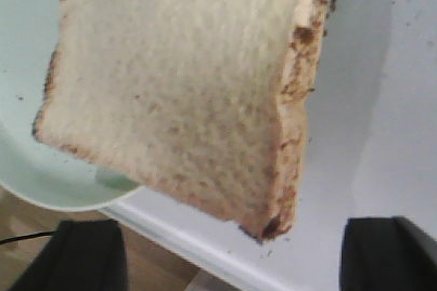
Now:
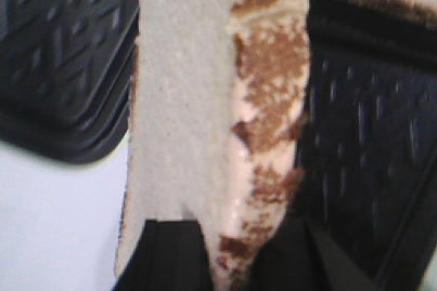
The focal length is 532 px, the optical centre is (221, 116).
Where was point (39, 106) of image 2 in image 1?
out of view
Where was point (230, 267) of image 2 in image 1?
moved
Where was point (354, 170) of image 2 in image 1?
out of view
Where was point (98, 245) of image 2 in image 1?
out of view
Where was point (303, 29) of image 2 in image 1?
moved
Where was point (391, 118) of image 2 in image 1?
out of view
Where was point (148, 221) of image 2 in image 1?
on the gripper
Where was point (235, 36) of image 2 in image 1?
moved
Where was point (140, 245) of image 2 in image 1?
on the gripper
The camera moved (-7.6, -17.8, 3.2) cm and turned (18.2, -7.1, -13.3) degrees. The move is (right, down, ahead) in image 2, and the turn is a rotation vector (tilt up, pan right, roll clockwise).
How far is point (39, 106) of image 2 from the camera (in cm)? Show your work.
Match in image 1: out of view, so can't triangulate
Estimated depth ~ 25.6 cm
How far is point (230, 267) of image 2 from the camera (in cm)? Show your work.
Match in image 1: it moved, so can't triangulate
Estimated depth ~ 9.1 cm
